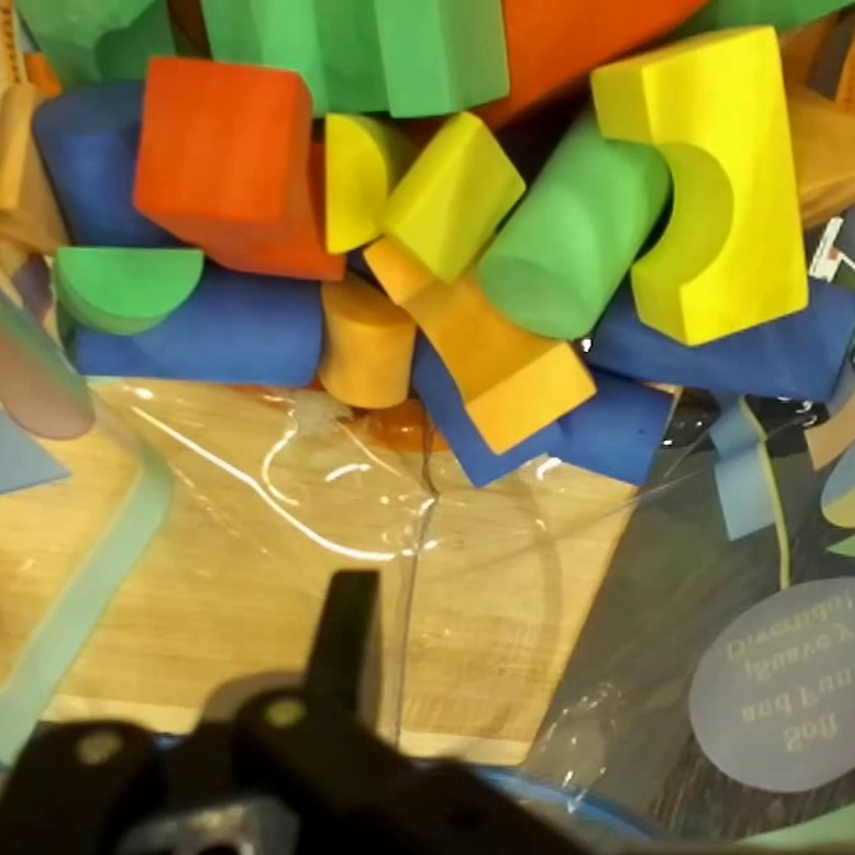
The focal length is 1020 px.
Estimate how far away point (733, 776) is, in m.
0.247
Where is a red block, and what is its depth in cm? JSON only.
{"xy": [226, 191], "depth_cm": 24.4}
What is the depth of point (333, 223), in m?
0.285
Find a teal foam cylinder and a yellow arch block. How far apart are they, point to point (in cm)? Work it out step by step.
Teal foam cylinder: at (552, 272), depth ≈ 29.0 cm
Yellow arch block: at (367, 147), depth ≈ 27.8 cm
Difference across the image ≈ 6.0 cm
Depth difference = 29.0 − 27.8 = 1.2 cm
Distance = √(difference across the image² + depth difference²) = √(6.0² + 1.2²) = 6.1 cm
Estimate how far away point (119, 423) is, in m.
0.269
